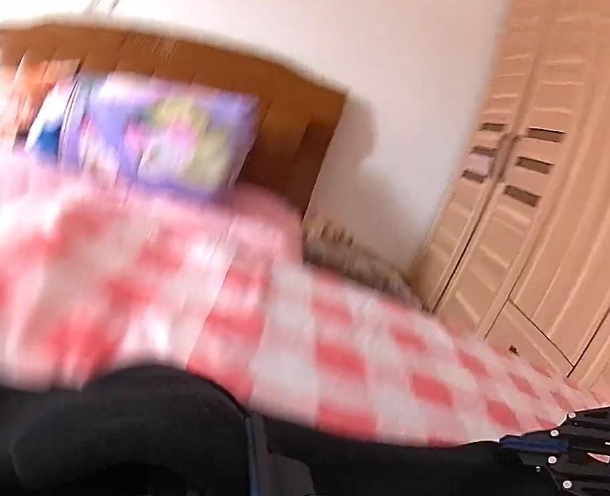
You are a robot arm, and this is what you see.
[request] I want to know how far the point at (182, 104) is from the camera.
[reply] around 121.3 cm
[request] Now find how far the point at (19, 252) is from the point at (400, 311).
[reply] around 52.5 cm
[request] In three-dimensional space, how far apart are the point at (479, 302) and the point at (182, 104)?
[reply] around 119.0 cm
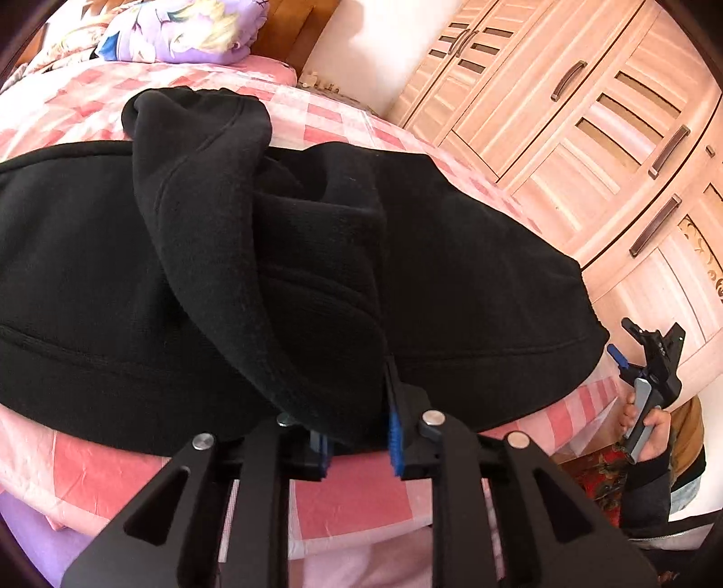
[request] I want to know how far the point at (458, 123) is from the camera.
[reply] around 95.3 cm
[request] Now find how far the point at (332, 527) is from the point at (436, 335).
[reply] around 12.2 cm
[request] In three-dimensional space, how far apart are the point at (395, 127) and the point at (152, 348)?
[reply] around 56.3 cm
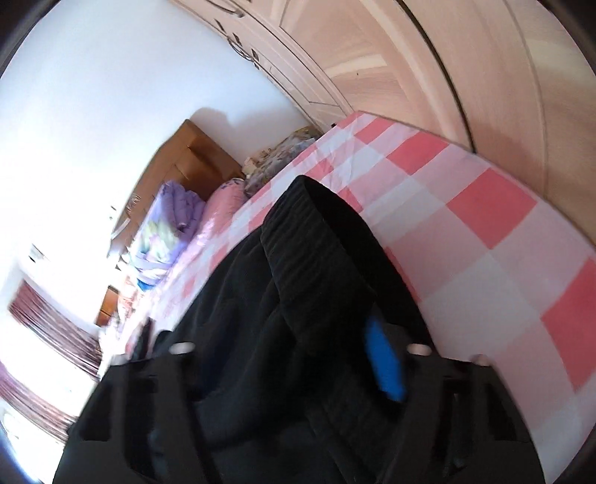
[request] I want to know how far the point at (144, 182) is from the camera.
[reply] around 152.0 cm
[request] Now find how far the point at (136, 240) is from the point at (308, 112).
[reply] around 135.7 cm
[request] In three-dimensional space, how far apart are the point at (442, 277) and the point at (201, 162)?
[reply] around 167.0 cm
